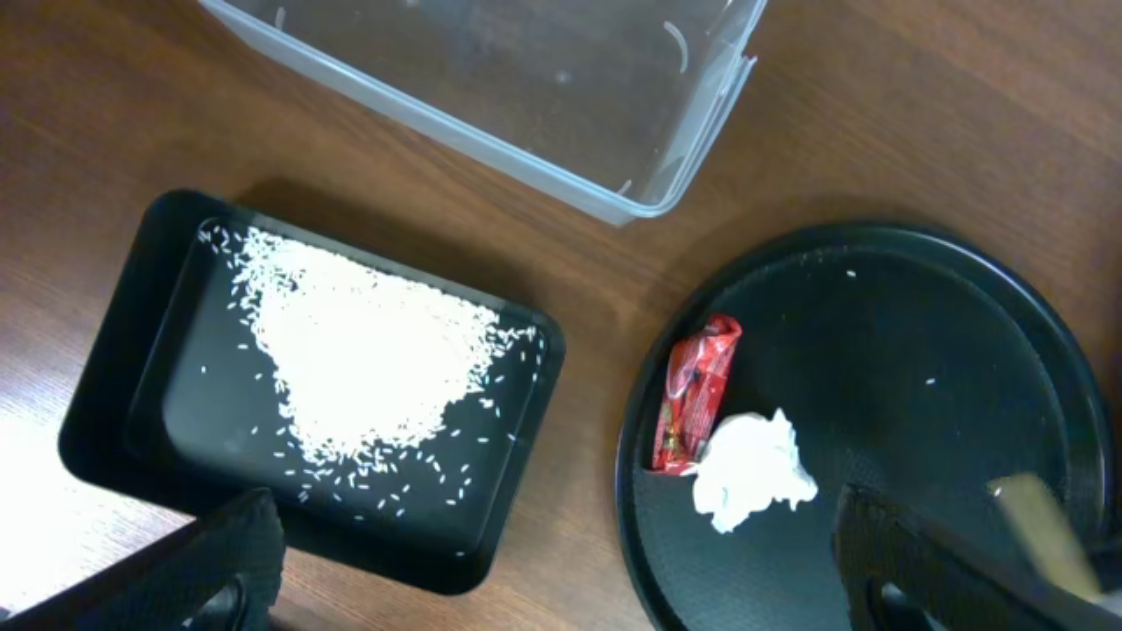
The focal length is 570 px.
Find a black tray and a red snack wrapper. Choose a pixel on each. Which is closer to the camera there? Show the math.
Black tray: pixel (873, 307), depth ≈ 41.4 cm
Red snack wrapper: pixel (703, 351), depth ≈ 37.1 cm
Comparison: 37.1 < 41.4
Closer to the camera: red snack wrapper
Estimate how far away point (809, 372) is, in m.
0.409
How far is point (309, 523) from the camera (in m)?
0.373
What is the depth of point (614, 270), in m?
0.403
